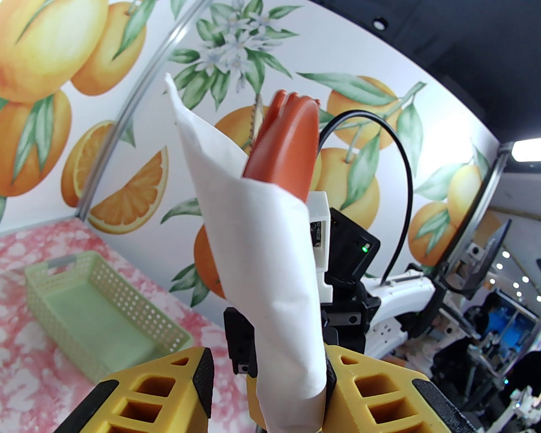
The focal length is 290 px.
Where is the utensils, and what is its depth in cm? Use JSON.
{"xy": [287, 139], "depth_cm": 6.3}
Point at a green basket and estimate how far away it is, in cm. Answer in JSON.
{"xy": [143, 308], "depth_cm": 52.1}
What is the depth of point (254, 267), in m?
0.06
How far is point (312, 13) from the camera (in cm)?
64.5
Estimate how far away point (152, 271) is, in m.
0.80
